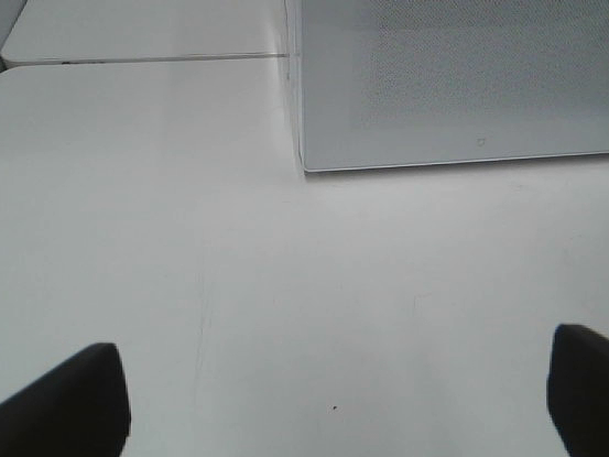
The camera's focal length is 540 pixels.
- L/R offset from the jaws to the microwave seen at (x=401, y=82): Right: 0.057 meters
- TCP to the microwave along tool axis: 0.382 meters
